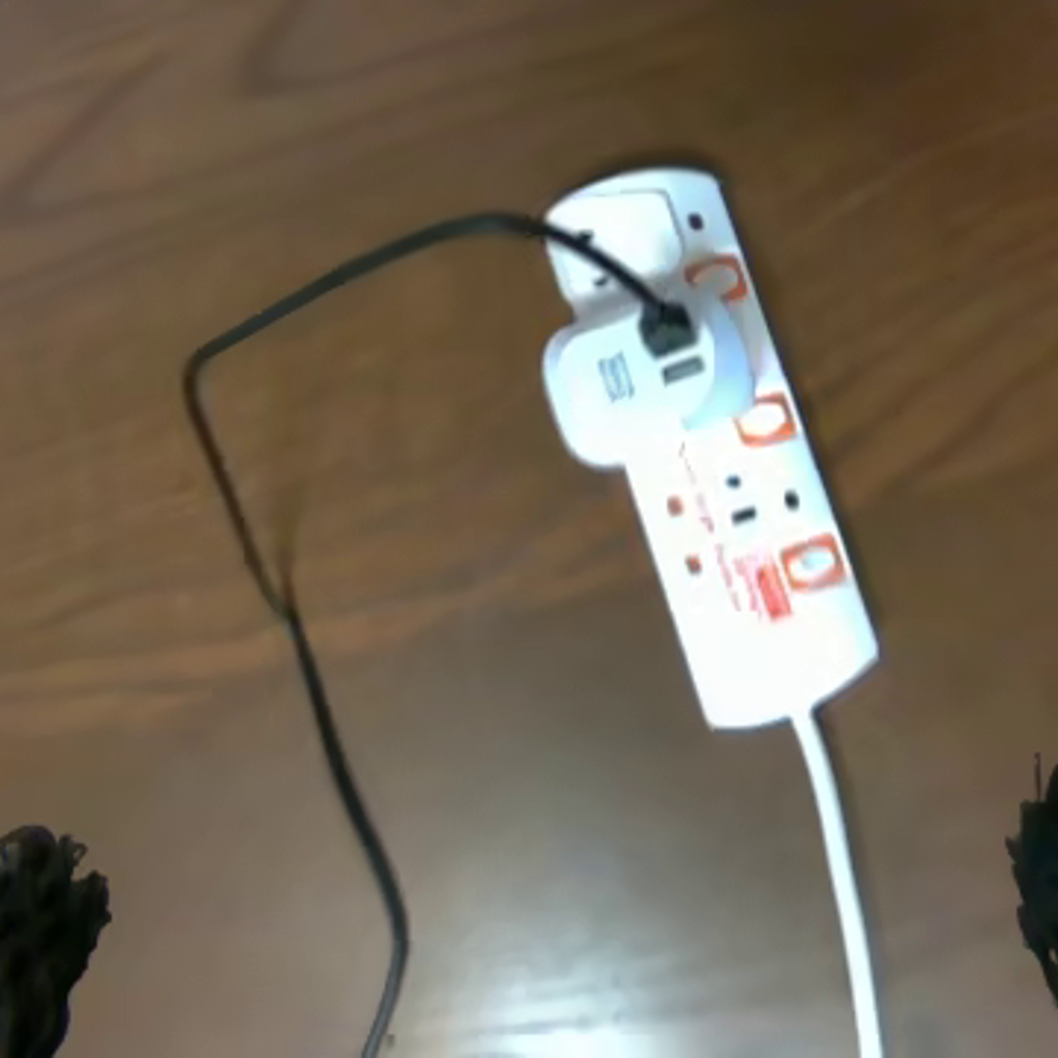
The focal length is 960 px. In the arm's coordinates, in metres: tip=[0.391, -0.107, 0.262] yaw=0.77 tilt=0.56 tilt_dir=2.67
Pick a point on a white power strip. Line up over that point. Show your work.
White power strip: at (686, 415)
Spot straight below the gripper: (666, 686)
Offset right in the picture ≈ 0.011 m
Offset up in the picture ≈ 0.091 m
Picture right, in the arm's axes = (cos(yaw), sin(yaw)) = (cos(0.77), sin(0.77)) = (0.718, 0.696)
Picture up, in the arm's axes = (-sin(yaw), cos(yaw)) = (-0.696, 0.718)
Move = offset right × picture right + offset up × picture up = 0.011 × (0.718, 0.696) + 0.091 × (-0.696, 0.718) = (-0.055, 0.073) m
Goal = tip + move = (0.391, -0.107) + (-0.055, 0.073) = (0.336, -0.034) m
Distance to move = √((-0.055)² + 0.073²) = 0.091 m
Already lined up (within 0.02 m)? 0.091 ≥ 0.02, so no
